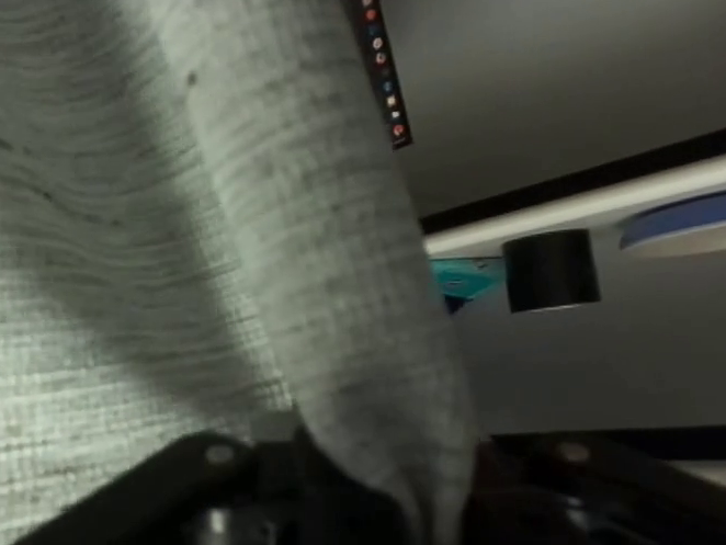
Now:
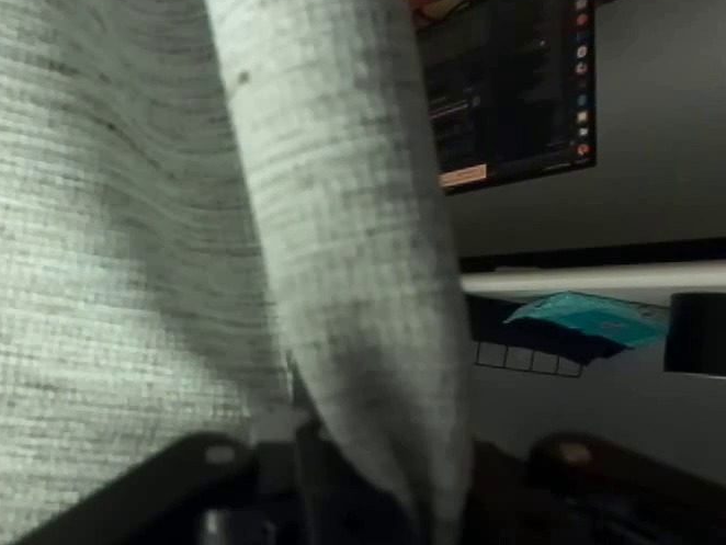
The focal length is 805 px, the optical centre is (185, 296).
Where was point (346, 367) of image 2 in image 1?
moved
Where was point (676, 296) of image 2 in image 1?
[505, 245]
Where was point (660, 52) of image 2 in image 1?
[435, 33]
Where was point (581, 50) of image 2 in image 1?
[377, 42]
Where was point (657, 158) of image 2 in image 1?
[454, 127]
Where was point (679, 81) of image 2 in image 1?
[457, 56]
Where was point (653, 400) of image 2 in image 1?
[502, 342]
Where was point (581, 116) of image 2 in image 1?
[390, 101]
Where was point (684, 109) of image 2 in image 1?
[467, 80]
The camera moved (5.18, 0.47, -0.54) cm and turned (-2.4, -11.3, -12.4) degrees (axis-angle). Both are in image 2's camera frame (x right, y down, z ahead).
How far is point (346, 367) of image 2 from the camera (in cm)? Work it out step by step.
Match in image 1: it moved, so can't triangulate
Depth: about 13.0 cm
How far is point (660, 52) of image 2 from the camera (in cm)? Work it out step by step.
Match in image 1: (435, 33)
Lens distortion: small
Corrected for the turn = (435, 33) rotated by (2.4, 11.3, 12.4) degrees = (690, 53)
Parallax in x = 690 - 660 = 30 px
Pixels from centre = 690 - 185 = 505 px
Depth = (focal length * move right - pixels from centre * move ahead) / parallax = (805 * 5.18 - 505 * (-0.54)) / 30 = (4169.9 - (-272.7)) / 30 = 4442.6 / 30 = 148.1 cm
